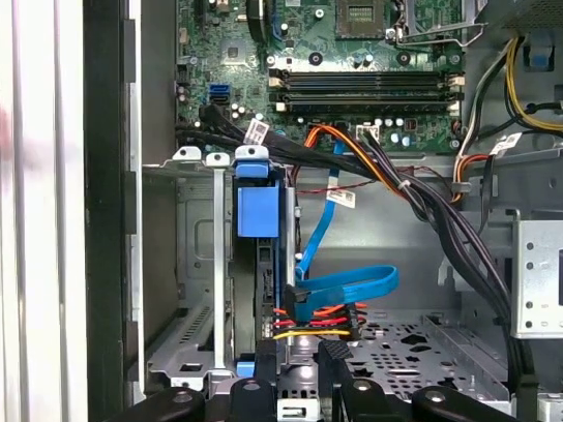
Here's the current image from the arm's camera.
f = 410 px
Estimate how far from the lens the disk at <257, 260> is.
Roughly 22.2 centimeters
camera to the point at <487, 410> distance pls
Roughly 10.4 centimeters
Report the point-to-point distance between the point at <487, 410> and the disk at <257, 260>.
Roughly 13.6 centimeters
Let me know whether the point at <308, 259> is farther from the camera than 20 centimeters.
Yes
I'd like to know which is nearer the camera: the point at <494, 119> or the point at <328, 334>.
The point at <328, 334>
Depth comparison between the point at <539, 130> and the point at <553, 227>: which is farther?
The point at <539, 130>
